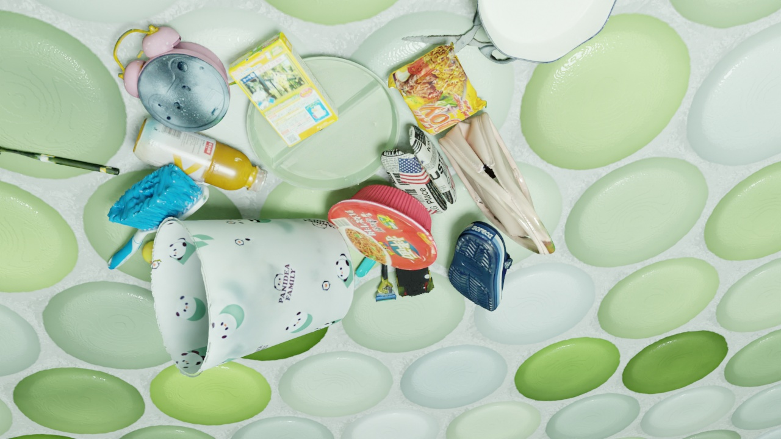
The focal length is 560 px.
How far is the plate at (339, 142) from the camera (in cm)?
84.7
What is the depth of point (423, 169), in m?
0.858
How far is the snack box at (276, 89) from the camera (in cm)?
77.3
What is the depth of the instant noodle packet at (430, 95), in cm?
81.8
